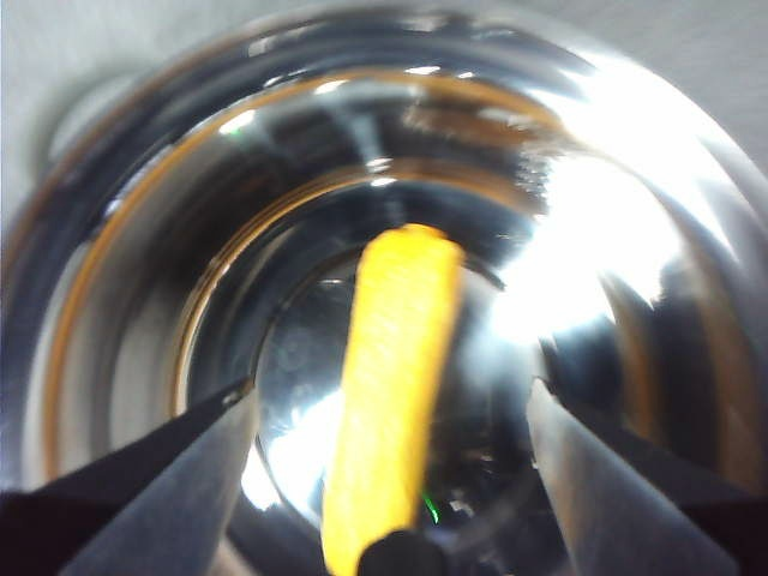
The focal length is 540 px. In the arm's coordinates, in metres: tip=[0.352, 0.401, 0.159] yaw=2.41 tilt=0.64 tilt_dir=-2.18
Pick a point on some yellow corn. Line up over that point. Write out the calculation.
Yellow corn: at (395, 360)
Where the gripper would land: (407, 403)
Error right in the picture ≈ -0.004 m
Error up in the picture ≈ 0.015 m
Picture right, in the arm's axes = (cos(yaw), sin(yaw)) = (cos(2.41), sin(2.41)) = (-0.744, 0.668)
Picture up, in the arm's axes = (-sin(yaw), cos(yaw)) = (-0.668, -0.744)
Move = error right × picture right + error up × picture up = -0.004 × (-0.744, 0.668) + 0.015 × (-0.668, -0.744) = (-0.007, -0.014) m
New position = tip + move = (0.352, 0.401) + (-0.007, -0.014) = (0.345, 0.387) m
Length of the move = √((-0.007)² + (-0.014)²) = 0.016 m
Lined up already (within 0.02 m)? 0.016 < 0.02, so yes
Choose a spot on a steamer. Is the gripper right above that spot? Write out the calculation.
Steamer: at (143, 240)
Where the gripper would land: (407, 403)
Error right in the picture ≈ -0.093 m
Error up in the picture ≈ 0.056 m
Picture right, in the arm's axes = (cos(yaw), sin(yaw)) = (cos(2.41), sin(2.41)) = (-0.744, 0.668)
Picture up, in the arm's axes = (-sin(yaw), cos(yaw)) = (-0.668, -0.744)
Move = error right × picture right + error up × picture up = -0.093 × (-0.744, 0.668) + 0.056 × (-0.668, -0.744) = (0.032, -0.104) m
New position = tip + move = (0.352, 0.401) + (0.032, -0.104) = (0.384, 0.297) m
Length of the move = √(0.032² + (-0.104)²) = 0.109 m
Lined up (within 0.02 m)? 0.109 ≥ 0.02, so no
